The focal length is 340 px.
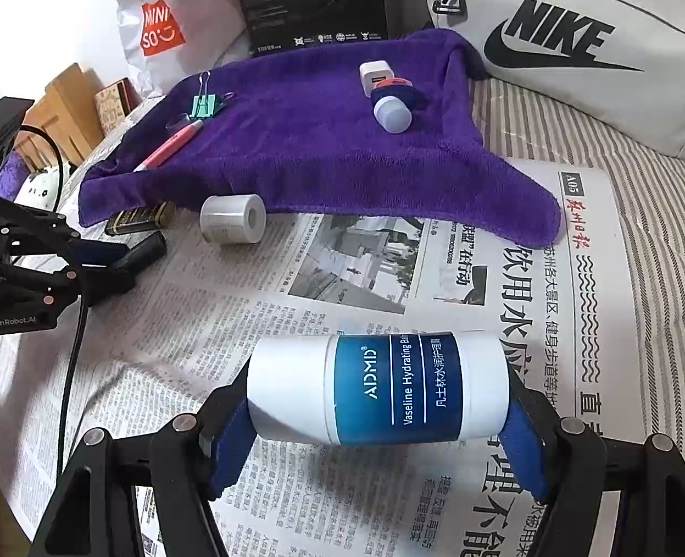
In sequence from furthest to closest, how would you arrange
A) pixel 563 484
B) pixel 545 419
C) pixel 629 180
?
pixel 629 180 → pixel 545 419 → pixel 563 484

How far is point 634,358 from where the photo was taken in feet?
0.353

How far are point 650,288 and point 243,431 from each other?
0.648 feet

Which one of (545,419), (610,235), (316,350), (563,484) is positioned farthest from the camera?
(610,235)

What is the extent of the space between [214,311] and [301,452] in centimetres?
9.1

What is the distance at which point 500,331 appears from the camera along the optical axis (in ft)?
0.443

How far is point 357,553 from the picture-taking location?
0.096 meters

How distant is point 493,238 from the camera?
0.163 metres

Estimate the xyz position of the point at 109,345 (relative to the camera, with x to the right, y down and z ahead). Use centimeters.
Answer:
(-14.8, 4.3, 17.4)

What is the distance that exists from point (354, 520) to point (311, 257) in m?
0.132

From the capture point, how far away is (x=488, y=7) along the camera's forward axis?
20.7 centimetres

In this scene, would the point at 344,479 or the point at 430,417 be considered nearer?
the point at 430,417

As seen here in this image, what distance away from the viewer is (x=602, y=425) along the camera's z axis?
98 mm

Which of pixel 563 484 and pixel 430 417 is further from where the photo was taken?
pixel 430 417

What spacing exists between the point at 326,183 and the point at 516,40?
8.70 inches

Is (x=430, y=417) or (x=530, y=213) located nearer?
(x=430, y=417)

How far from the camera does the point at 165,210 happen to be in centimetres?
23.0

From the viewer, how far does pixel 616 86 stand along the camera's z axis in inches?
6.64

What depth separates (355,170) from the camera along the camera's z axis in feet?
0.559

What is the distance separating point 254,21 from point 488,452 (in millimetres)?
541

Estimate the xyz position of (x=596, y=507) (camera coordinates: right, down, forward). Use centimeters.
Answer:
(4.7, 4.6, 4.0)

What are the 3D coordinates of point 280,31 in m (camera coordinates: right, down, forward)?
(-0.097, -0.344, 0.379)

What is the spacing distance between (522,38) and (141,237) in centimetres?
35.6
